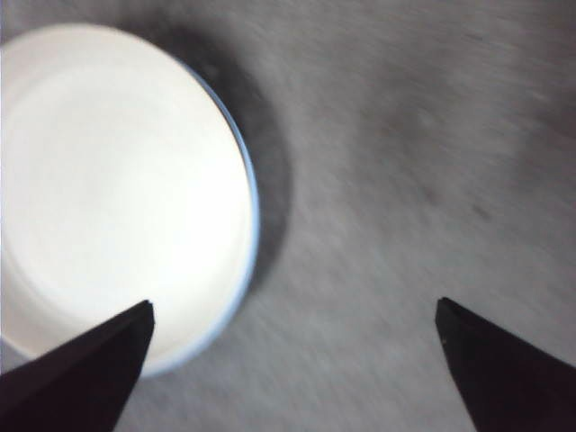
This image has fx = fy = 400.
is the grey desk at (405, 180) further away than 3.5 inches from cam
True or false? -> True.
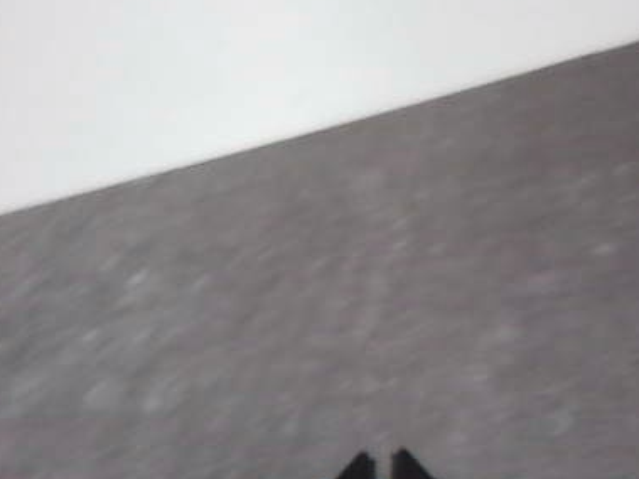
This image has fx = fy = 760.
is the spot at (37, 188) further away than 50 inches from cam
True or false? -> False.
